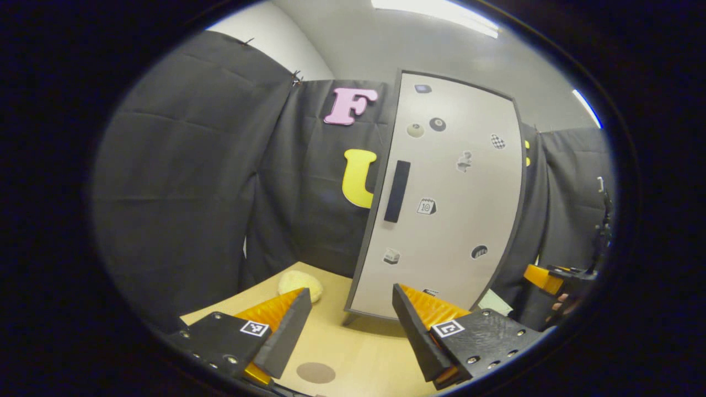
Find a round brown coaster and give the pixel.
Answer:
[315,373]

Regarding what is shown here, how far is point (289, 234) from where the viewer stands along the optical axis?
92.0cm

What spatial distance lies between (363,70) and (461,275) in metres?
3.259

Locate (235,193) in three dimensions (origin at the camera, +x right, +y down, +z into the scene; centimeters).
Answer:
(-62.2, -4.6, 79.4)

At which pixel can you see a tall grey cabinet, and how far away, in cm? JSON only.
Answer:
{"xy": [452, 193], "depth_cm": 34.0}

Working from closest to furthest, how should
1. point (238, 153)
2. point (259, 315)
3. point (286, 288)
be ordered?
point (259, 315)
point (286, 288)
point (238, 153)

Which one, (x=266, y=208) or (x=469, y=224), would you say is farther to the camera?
(x=266, y=208)

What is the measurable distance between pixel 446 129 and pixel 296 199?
0.787 m

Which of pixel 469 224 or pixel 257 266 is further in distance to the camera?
pixel 257 266

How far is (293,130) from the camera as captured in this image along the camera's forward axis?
94.5 cm

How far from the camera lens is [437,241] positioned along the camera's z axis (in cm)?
35.2

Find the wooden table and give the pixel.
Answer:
[358,353]

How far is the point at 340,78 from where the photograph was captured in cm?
244.2

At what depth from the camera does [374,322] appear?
51.3 cm

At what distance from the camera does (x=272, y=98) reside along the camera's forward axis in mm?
895

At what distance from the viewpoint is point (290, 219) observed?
0.907m

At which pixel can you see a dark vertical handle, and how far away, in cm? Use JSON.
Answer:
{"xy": [397, 191], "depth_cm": 37.1}

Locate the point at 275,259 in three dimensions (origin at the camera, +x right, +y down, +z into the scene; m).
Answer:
(-0.459, 0.397, 0.940)

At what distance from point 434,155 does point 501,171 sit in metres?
0.180

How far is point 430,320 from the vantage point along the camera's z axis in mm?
78

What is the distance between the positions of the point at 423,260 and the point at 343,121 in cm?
92.5
